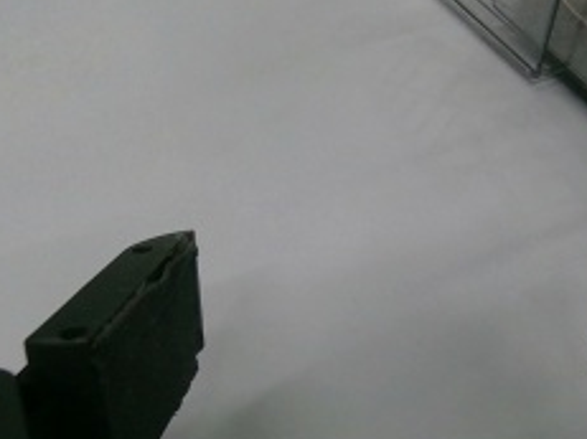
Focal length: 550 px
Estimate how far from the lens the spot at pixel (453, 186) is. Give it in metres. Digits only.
0.148
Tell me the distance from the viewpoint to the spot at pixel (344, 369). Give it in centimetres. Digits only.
12.1
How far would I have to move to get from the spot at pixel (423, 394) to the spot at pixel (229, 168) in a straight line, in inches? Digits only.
3.3
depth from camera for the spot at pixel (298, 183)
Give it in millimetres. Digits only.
155
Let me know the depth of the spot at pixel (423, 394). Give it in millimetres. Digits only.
115
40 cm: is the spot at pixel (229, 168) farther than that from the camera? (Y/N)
N
